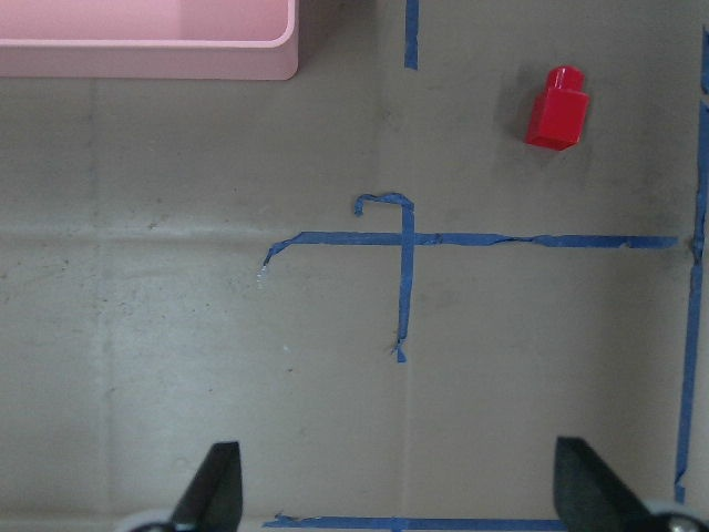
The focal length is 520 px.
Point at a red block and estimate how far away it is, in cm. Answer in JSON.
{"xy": [562, 104], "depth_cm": 38.3}
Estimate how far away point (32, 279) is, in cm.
42.2
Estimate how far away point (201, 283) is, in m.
0.422
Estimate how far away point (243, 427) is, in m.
0.432
